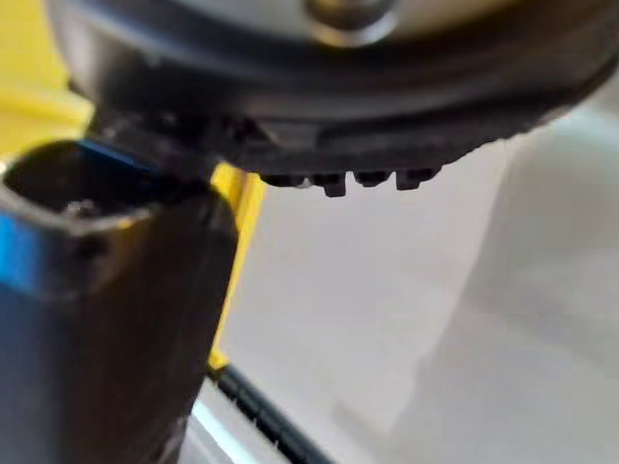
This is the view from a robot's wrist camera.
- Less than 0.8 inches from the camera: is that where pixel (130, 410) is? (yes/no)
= no
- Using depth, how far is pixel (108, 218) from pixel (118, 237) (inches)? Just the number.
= 0.1
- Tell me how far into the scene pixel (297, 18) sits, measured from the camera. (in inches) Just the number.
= 1.5
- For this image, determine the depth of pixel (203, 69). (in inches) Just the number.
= 1.6
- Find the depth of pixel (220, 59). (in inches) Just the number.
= 1.6
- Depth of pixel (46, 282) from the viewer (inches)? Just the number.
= 1.5
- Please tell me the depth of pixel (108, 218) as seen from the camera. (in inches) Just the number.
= 1.6
